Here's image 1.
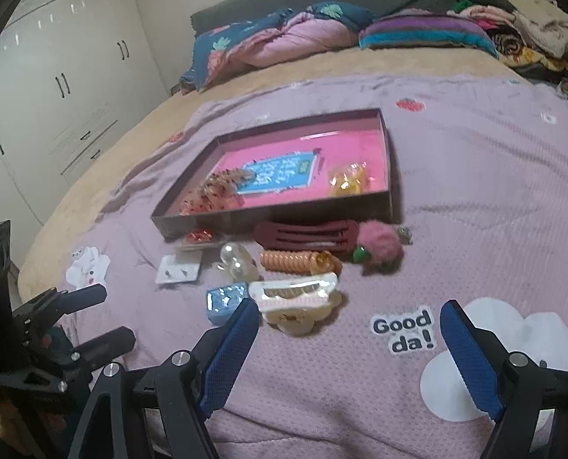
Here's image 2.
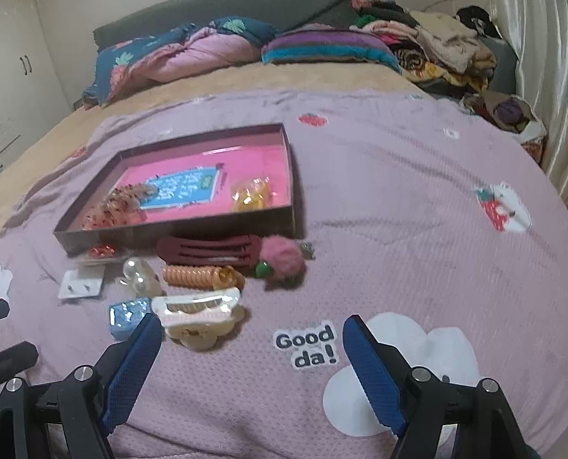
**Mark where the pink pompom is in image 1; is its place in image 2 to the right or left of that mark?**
left

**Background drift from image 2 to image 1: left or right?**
right

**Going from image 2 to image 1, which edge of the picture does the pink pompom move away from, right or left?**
left

